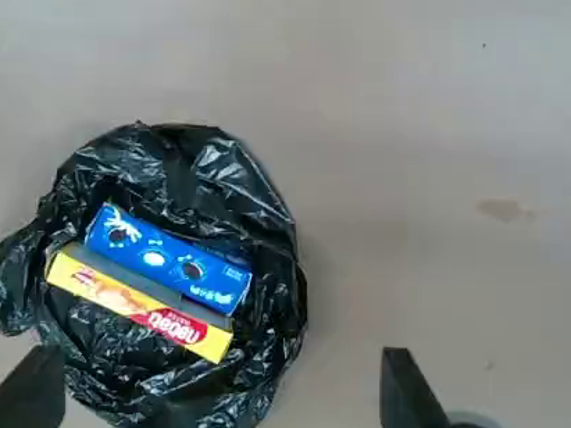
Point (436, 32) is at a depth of 23 in.
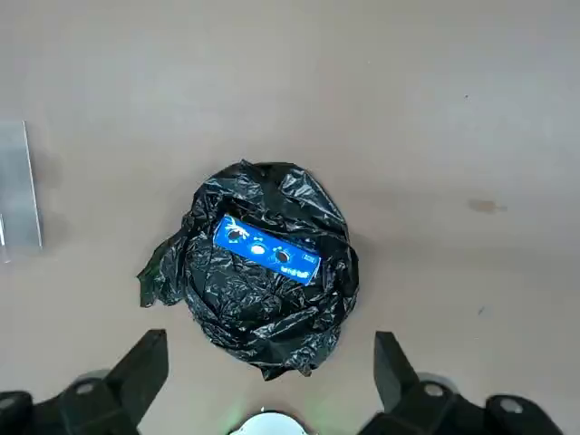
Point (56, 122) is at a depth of 24 in.
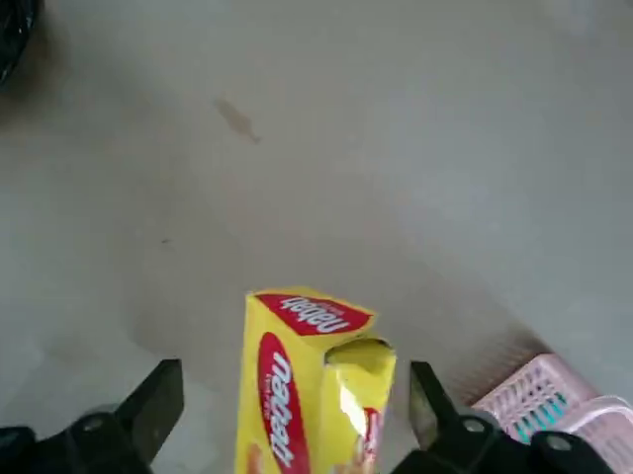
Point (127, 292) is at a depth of 23 in.
